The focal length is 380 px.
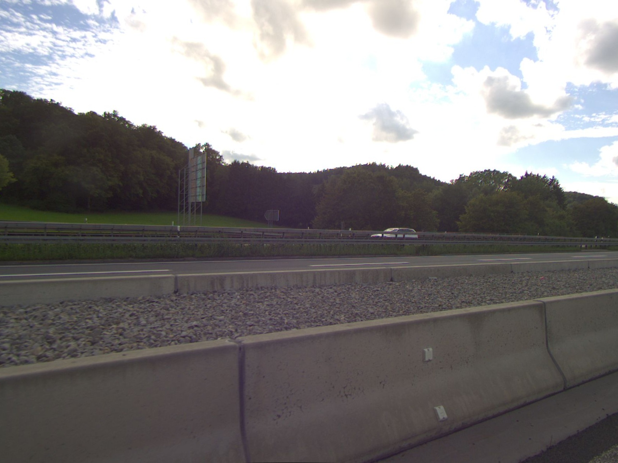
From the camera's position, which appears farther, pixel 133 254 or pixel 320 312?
pixel 133 254

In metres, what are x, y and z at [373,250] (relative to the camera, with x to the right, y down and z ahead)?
(4.26, 1.25, 25.48)

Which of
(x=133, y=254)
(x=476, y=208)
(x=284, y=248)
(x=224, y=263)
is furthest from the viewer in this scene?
(x=476, y=208)

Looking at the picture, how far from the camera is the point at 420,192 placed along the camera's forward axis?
60.8 meters

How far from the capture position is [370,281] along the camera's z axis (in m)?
5.96

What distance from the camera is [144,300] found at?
398 centimetres

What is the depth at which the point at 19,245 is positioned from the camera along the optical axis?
1540 cm

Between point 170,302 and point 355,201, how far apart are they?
51.8 meters

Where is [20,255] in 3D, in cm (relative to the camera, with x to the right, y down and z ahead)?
(-1164, 94, 1481)

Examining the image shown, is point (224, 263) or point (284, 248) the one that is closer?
point (224, 263)

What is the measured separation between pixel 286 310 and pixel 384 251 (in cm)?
2258

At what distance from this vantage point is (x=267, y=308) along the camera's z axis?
3901 mm

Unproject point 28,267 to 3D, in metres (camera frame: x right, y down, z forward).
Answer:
(-9.18, 1.14, 12.00)

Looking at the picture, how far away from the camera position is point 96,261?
594 inches

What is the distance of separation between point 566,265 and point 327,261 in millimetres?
9678

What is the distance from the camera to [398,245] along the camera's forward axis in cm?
2745

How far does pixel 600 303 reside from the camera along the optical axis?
4974 millimetres

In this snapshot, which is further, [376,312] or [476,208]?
[476,208]

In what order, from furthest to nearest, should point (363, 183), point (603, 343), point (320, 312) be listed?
point (363, 183) → point (603, 343) → point (320, 312)

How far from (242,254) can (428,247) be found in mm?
15331

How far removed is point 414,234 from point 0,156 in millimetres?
38482

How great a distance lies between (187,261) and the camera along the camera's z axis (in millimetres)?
15898

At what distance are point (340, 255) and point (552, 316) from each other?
1759cm
